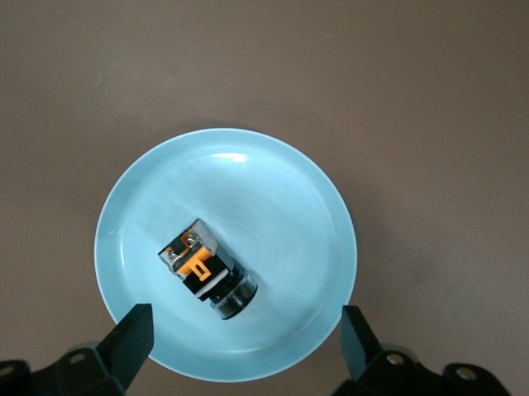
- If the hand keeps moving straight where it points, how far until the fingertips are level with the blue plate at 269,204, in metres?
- 0.077 metres
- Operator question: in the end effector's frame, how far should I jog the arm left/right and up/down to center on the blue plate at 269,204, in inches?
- right by 0.5 inches, up by 2.1 inches
